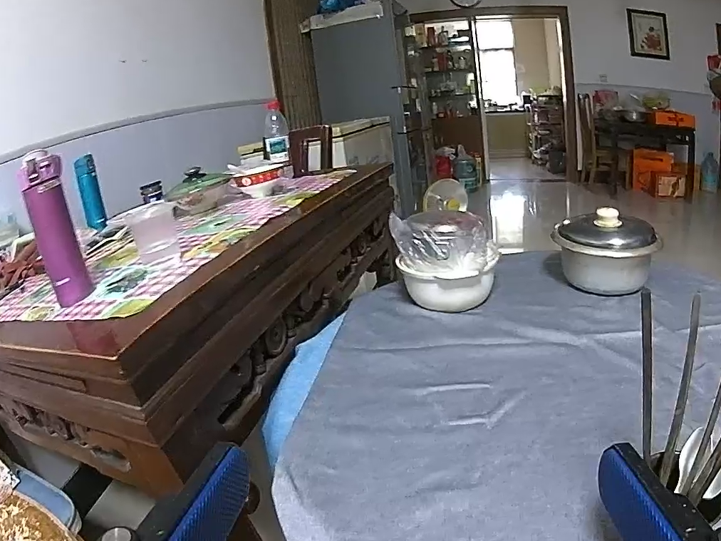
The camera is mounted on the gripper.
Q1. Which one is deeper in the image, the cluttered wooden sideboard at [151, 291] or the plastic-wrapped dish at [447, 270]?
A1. the plastic-wrapped dish

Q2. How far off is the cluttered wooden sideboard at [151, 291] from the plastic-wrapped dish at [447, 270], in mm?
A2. 447 millimeters

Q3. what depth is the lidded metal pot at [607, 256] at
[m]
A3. 0.704 meters

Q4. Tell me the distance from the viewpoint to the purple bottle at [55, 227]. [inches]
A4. 16.4 inches

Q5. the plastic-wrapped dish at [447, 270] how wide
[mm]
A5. 162 millimeters

